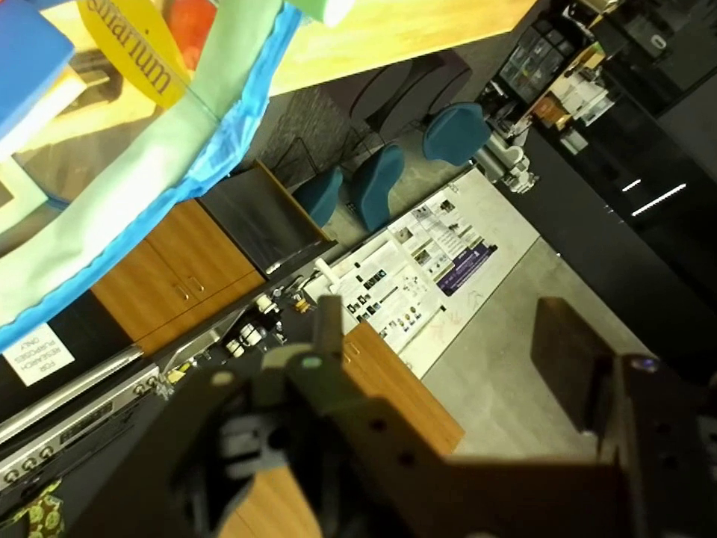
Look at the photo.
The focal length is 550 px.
The depth of the surface at column 125, row 194 is thirteen inches.
The nearer to the camera, of the surface at column 208, row 214 and the surface at column 481, row 339, is the surface at column 208, row 214.
The estimated depth of the surface at column 489, row 506 from the camera is three inches.
Of the two, the surface at column 490, row 504 and the surface at column 96, row 87, the farther is the surface at column 96, row 87.
